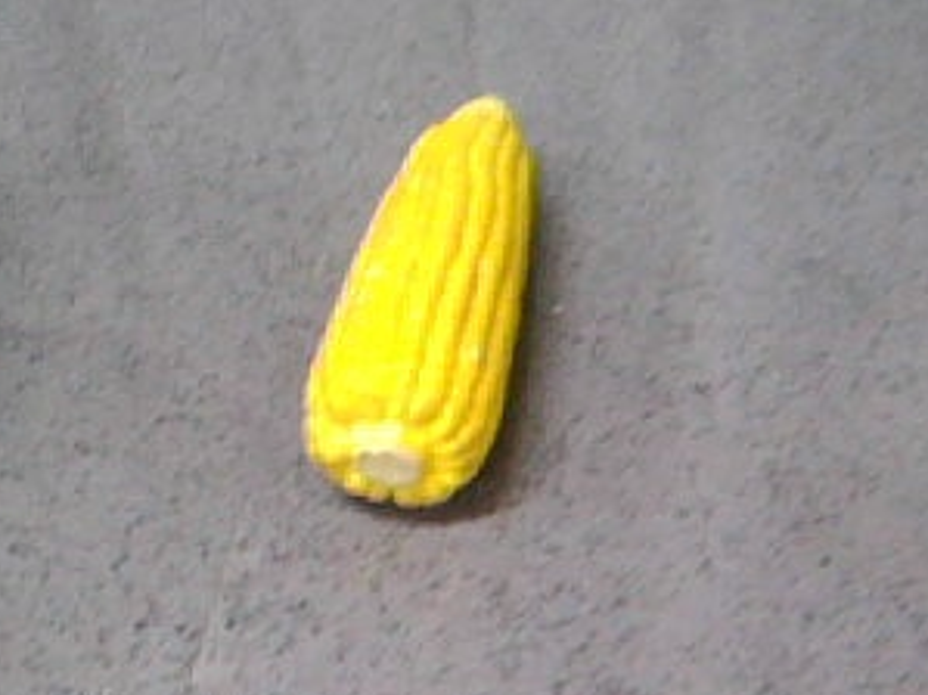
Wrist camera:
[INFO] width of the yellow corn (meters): 0.05
